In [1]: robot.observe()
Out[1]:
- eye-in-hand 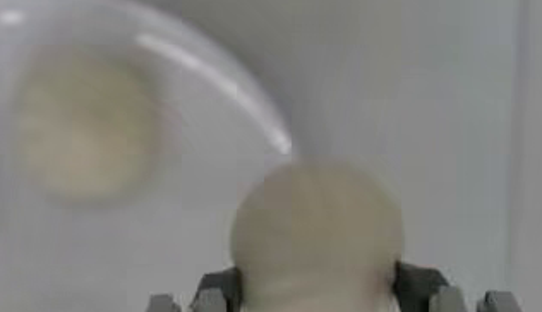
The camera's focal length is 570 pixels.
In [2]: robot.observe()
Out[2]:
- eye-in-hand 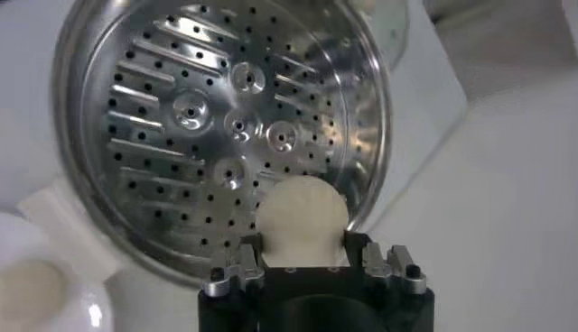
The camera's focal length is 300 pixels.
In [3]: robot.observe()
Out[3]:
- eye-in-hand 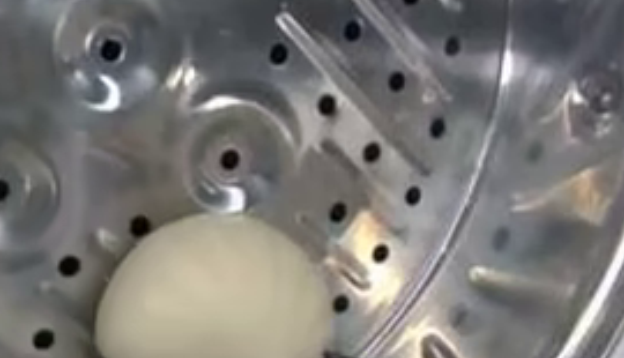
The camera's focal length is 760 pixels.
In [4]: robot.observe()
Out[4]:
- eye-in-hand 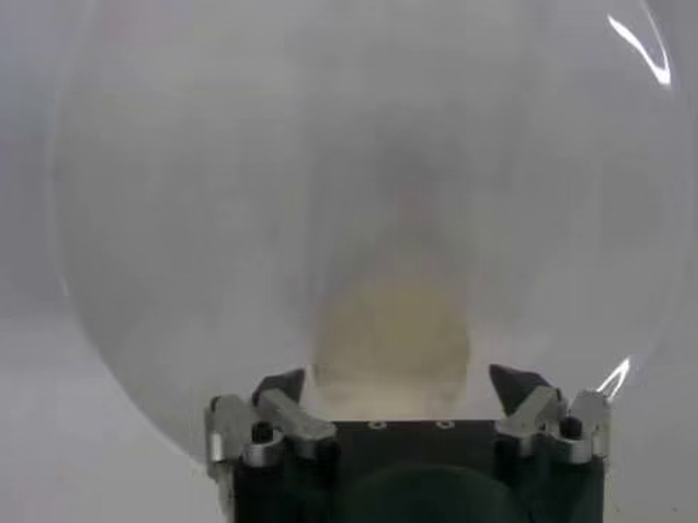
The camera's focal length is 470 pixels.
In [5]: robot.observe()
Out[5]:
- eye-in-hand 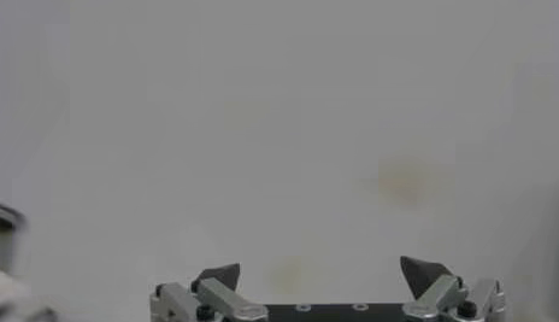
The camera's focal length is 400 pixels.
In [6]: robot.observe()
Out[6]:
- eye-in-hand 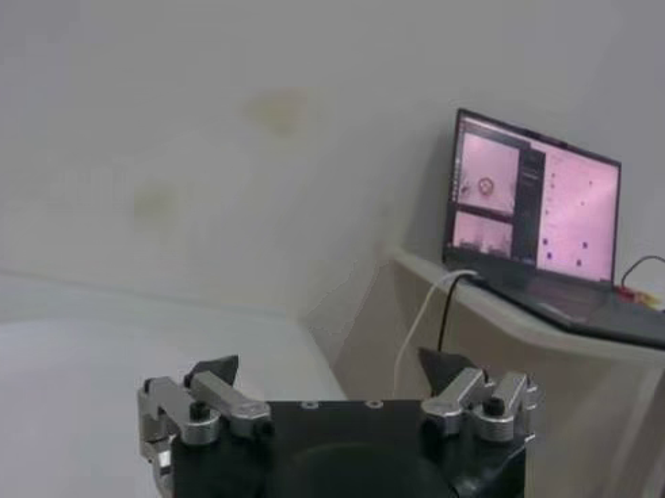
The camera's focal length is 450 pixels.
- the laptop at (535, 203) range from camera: 761 mm
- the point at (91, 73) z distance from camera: 604 mm
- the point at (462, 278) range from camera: 592 mm
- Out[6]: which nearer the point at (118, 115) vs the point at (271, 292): The point at (118, 115)
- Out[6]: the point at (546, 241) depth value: 757 mm
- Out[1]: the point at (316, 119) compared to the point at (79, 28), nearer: The point at (79, 28)
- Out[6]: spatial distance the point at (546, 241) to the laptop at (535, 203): 66 mm
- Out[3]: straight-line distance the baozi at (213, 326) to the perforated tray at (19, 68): 94 mm
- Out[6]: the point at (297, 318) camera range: 760 mm
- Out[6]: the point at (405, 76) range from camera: 731 mm
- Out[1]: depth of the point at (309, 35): 399 mm
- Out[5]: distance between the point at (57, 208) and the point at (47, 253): 76 mm
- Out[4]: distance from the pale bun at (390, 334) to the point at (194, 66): 157 mm
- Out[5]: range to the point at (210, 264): 632 mm
